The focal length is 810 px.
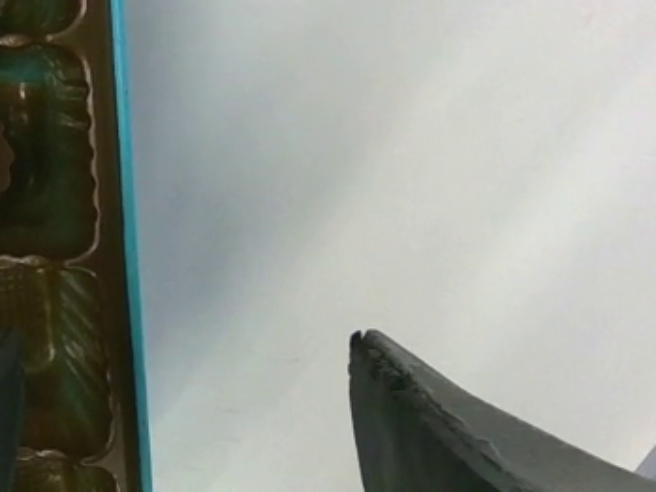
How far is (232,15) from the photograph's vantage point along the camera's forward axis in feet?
0.69

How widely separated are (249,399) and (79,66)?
0.395 feet

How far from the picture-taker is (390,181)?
0.24 metres

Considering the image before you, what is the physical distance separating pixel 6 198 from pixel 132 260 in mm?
35

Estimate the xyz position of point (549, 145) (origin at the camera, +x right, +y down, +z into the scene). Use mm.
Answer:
(68, -31, 269)

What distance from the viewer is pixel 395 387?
11.7 cm

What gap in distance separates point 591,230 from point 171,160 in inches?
5.80

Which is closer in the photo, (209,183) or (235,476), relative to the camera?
(209,183)

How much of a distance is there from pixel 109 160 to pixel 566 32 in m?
0.17

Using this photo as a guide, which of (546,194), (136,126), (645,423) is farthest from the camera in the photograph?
(645,423)

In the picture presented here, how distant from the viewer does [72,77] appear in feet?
0.49

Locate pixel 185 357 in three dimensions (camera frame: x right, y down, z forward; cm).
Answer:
(-4.0, 3.1, 22.4)

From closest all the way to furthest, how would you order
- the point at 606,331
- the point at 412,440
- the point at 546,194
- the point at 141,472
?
the point at 412,440
the point at 141,472
the point at 546,194
the point at 606,331

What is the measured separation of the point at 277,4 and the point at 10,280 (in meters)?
0.10

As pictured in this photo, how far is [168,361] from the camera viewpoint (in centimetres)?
22.2

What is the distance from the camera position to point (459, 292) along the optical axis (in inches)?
10.41

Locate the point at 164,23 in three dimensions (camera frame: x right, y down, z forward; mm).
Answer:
(-41, -56, 202)

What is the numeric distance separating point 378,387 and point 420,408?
0.068 ft

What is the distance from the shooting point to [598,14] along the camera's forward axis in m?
0.27

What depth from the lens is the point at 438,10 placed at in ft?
0.79

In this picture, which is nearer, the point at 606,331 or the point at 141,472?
the point at 141,472

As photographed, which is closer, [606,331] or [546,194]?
[546,194]

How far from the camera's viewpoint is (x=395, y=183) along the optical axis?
0.24m
